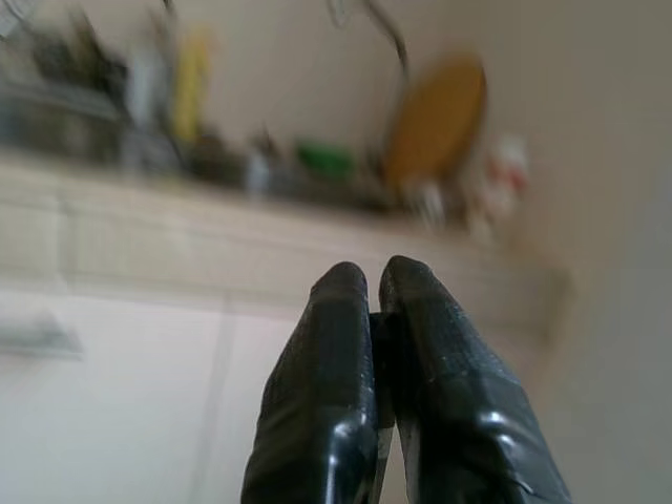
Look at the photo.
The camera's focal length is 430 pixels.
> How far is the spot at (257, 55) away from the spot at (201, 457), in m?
0.757 meters
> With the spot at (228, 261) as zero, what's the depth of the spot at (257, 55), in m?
0.472 meters
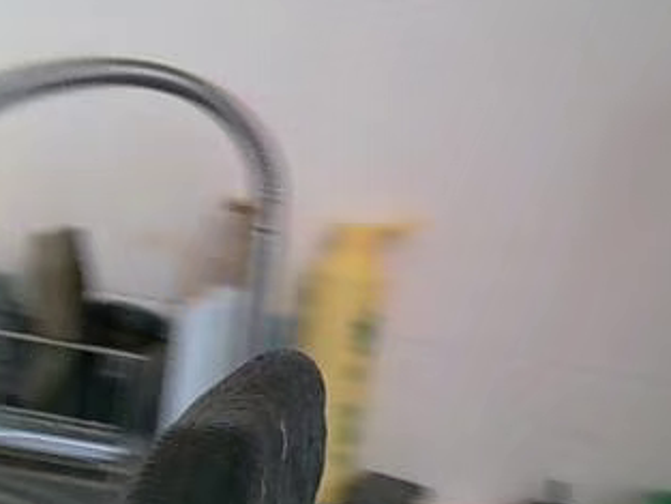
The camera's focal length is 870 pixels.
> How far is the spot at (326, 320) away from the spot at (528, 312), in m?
0.145 meters
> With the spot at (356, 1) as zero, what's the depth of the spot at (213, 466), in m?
-0.565 meters
